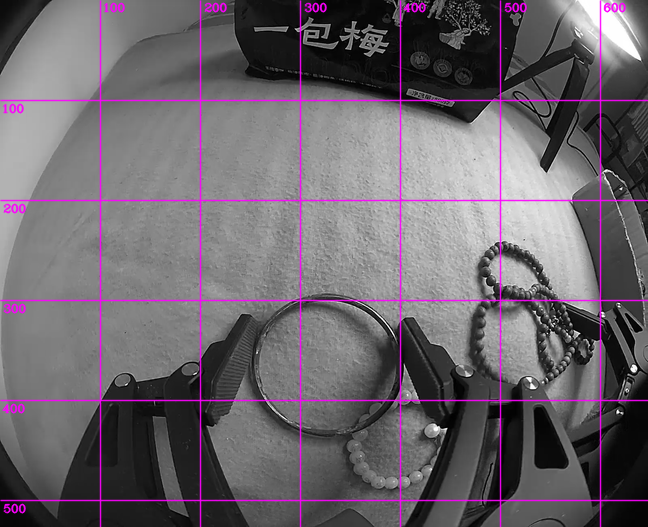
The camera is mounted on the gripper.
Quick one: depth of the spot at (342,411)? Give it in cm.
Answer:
About 10.3 cm from the camera.
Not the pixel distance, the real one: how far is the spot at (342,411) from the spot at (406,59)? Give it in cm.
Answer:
Around 24.8 cm.
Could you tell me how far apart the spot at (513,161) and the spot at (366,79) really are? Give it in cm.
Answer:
16.0 cm or so.
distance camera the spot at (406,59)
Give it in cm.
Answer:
Roughly 15.0 cm from the viewpoint.
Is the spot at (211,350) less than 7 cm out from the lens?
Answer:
No.
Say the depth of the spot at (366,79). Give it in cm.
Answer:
The camera is 17.3 cm from the spot at (366,79).
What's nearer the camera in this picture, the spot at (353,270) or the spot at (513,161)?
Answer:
The spot at (353,270) is the nearer one.
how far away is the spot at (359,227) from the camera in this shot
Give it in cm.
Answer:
About 13.7 cm.
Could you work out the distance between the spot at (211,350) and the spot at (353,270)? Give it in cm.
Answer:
It's about 7.9 cm.
